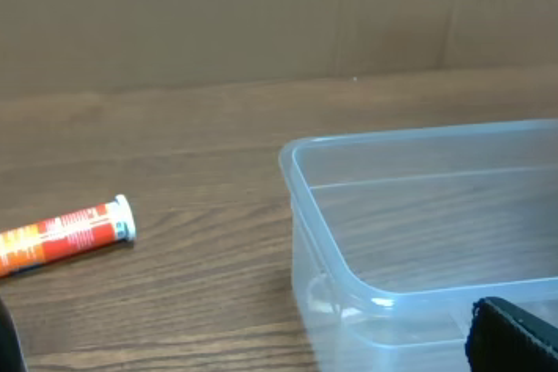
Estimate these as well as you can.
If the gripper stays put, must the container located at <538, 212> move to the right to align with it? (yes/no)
no

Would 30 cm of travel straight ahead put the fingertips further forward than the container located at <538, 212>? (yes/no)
yes

